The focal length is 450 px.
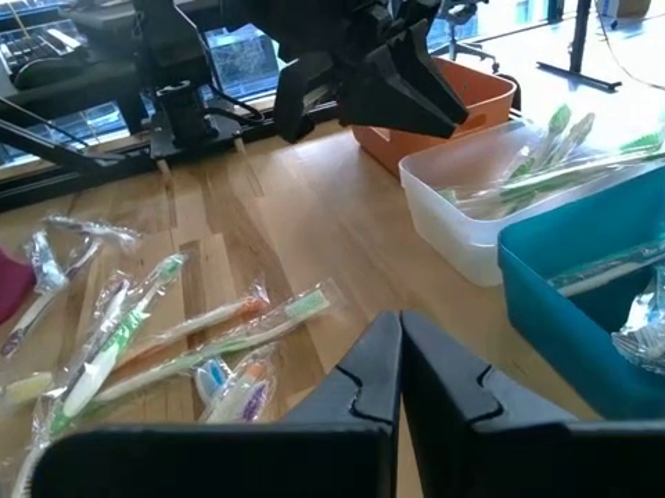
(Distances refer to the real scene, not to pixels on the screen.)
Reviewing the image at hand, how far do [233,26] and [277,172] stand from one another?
0.213 m

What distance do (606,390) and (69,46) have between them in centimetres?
115.5

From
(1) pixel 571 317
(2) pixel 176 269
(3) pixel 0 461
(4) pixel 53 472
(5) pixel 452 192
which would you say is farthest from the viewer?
(2) pixel 176 269

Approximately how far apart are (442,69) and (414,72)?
26.1cm

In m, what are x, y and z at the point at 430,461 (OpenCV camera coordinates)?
(0.017, 0.037, 0.077)

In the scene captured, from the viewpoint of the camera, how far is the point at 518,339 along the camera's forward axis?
286 millimetres

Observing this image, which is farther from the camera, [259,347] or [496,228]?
[259,347]

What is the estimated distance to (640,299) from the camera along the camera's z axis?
0.218 m

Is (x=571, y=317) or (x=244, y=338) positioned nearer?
(x=571, y=317)

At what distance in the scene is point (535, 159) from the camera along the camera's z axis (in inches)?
15.15

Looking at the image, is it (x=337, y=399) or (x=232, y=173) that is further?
(x=232, y=173)

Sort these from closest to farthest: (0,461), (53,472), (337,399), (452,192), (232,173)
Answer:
(53,472)
(337,399)
(0,461)
(452,192)
(232,173)

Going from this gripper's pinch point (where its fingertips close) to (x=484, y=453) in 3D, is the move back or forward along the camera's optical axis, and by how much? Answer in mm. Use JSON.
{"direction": "back", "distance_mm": 55}

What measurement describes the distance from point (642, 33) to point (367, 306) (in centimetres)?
424.2

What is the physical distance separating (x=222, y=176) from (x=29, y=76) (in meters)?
0.586

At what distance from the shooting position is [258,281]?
1.276 feet

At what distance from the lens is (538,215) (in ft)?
0.931

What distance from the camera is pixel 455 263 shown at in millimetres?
351

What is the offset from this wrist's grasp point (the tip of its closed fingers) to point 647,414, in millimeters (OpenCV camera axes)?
(141, 65, 107)

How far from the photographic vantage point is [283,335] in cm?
33.2

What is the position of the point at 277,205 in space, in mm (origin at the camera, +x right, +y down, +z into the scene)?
(-58, -47, 493)

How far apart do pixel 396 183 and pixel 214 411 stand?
30.7cm

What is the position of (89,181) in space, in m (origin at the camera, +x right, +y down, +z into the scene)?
(-0.323, -0.090, 0.618)

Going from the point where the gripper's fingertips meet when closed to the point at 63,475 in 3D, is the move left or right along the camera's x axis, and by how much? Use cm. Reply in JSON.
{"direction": "left", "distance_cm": 3.9}

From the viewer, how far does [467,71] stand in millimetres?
510

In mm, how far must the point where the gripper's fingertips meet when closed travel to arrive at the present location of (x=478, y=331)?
210

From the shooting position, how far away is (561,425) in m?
0.037
